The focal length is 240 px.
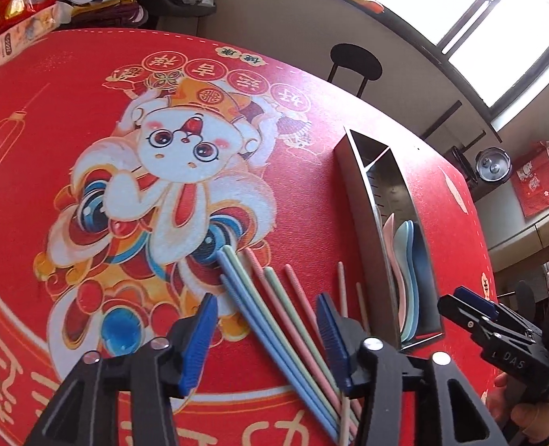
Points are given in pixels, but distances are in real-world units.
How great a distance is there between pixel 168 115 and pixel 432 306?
1.268ft

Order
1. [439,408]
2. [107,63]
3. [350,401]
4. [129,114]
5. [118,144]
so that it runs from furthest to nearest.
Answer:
[107,63], [129,114], [118,144], [350,401], [439,408]

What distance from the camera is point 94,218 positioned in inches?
6.61

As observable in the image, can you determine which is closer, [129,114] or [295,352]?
[295,352]

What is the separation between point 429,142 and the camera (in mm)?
1292

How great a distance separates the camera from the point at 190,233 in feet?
0.65

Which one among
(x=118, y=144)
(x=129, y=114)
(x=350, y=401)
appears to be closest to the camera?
(x=350, y=401)

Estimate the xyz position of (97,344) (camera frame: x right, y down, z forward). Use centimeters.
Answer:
(-13.1, 8.9, 12.7)

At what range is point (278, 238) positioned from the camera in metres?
0.23

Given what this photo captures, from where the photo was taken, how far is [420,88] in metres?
1.00

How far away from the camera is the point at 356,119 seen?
415mm

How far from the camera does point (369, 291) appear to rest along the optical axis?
0.773 feet

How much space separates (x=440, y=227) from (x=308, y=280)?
0.32 meters

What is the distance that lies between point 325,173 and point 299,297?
165 mm

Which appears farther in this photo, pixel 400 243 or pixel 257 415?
pixel 400 243

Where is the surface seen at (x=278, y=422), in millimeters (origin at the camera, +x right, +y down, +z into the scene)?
(5, 163, 149)

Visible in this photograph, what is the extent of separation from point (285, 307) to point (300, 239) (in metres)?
0.07

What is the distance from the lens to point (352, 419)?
165mm

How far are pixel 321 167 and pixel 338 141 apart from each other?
3.21 inches

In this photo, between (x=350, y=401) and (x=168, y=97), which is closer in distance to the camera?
(x=350, y=401)

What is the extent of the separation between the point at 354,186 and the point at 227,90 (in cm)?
22.2

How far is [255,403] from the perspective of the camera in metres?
0.15

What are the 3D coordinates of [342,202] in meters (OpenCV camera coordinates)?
(0.082, -0.025, 0.288)
